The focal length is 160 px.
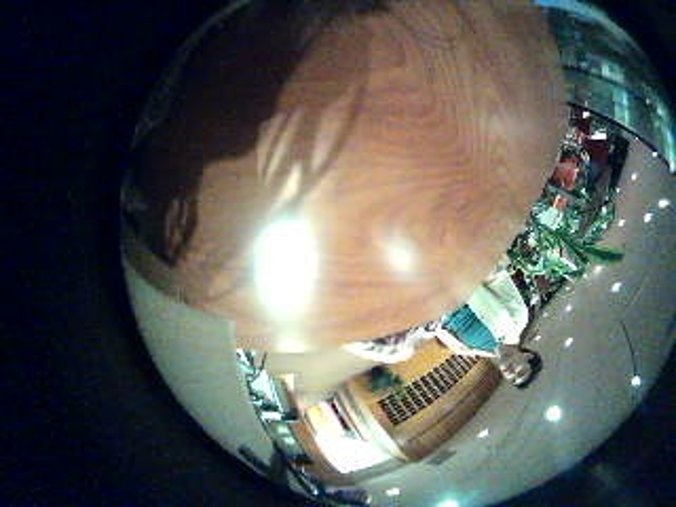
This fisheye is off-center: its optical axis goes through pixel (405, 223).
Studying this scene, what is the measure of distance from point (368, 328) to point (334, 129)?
0.640ft

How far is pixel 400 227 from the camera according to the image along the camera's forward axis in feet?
0.355

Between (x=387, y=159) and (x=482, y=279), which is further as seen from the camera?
(x=482, y=279)

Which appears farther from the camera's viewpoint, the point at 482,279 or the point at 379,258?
the point at 482,279

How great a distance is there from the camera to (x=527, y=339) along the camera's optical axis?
12.237ft

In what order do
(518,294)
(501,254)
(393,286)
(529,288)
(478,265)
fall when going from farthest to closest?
(529,288) → (518,294) → (501,254) → (478,265) → (393,286)

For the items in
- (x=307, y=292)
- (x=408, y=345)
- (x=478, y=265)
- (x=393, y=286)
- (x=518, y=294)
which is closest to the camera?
(x=307, y=292)

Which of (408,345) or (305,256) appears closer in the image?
(305,256)

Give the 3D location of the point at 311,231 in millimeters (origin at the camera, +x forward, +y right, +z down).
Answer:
(75, -49, 4)

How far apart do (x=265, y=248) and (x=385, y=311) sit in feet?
0.453

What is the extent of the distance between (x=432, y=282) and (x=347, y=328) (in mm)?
109

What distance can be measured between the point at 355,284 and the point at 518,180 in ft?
0.762

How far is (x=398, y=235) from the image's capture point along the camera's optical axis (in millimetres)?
111

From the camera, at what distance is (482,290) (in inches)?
28.22

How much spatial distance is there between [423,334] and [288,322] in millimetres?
720

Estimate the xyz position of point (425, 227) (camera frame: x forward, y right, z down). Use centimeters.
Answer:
(12.3, 1.6, 0.3)

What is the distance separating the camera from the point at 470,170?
0.388ft

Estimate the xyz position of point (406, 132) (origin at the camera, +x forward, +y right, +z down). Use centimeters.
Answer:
(7.6, 0.1, -4.8)

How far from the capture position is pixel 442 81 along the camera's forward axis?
0.068 meters

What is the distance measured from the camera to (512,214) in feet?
0.768

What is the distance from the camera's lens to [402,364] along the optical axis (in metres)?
3.308

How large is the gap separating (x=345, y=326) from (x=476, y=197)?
0.182 m

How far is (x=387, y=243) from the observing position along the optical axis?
11.0cm
